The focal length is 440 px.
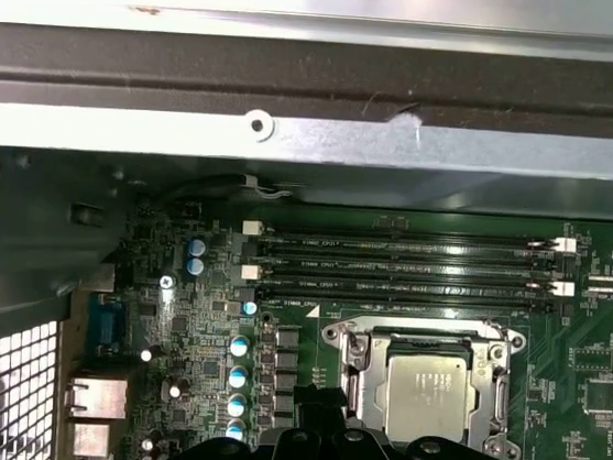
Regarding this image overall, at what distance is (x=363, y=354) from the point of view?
21.1 centimetres

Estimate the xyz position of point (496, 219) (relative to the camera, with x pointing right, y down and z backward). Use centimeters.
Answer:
(9.5, -0.5, -22.1)

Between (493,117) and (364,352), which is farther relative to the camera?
(364,352)

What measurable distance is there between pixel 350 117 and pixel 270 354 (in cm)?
16.6

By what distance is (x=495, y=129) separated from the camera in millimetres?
70

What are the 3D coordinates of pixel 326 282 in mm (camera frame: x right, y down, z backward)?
(10, 26, -215)

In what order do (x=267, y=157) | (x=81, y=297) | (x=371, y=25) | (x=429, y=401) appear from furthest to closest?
1. (x=371, y=25)
2. (x=429, y=401)
3. (x=81, y=297)
4. (x=267, y=157)

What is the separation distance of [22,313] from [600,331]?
262 millimetres

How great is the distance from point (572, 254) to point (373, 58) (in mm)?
186

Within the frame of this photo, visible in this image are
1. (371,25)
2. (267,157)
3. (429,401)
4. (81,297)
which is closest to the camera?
(267,157)

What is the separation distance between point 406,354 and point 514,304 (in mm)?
61

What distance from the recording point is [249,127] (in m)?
0.07

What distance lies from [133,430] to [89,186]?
0.449 ft

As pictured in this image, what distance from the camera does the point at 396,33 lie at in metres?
0.25

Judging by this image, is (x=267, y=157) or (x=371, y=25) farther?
(x=371, y=25)

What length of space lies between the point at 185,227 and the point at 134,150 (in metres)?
0.15

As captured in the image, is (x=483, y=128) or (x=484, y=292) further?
(x=484, y=292)

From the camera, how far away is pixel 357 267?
0.22m

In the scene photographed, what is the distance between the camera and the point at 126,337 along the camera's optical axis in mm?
208

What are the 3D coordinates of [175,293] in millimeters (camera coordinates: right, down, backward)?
(-65, 31, -211)

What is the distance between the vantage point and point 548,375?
0.728ft

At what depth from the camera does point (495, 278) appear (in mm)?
219

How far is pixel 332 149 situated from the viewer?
2.69 inches
